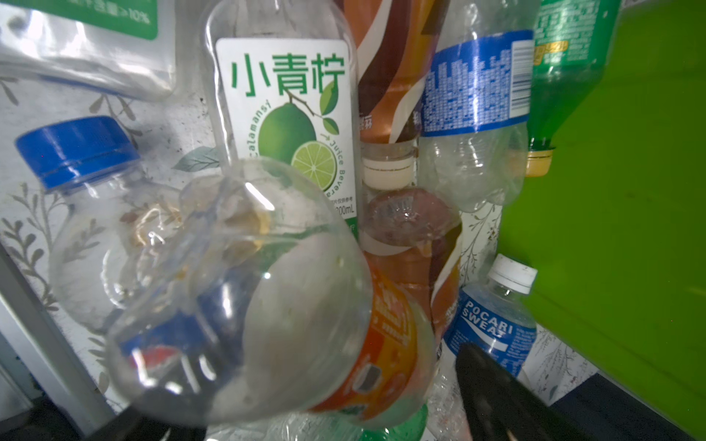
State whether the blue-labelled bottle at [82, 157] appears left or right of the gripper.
Looks like left.
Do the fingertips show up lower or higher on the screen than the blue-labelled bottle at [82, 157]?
In the image, the fingertips appear lower than the blue-labelled bottle at [82, 157].
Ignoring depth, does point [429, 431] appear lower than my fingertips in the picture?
Yes.
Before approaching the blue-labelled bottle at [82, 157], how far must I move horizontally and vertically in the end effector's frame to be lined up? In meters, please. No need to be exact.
The gripper should go 0.09 meters to the left and 0.07 meters up.
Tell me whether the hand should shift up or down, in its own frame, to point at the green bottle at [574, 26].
For pointing at the green bottle at [574, 26], the required vertical shift in the gripper's frame is up.
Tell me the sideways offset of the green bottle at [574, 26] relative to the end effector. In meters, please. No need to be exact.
0.13 meters to the right, more or less.
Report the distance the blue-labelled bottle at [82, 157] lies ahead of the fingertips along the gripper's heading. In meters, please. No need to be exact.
The blue-labelled bottle at [82, 157]: 0.03 meters.
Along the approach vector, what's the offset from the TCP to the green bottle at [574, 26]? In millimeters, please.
95 millimeters more.
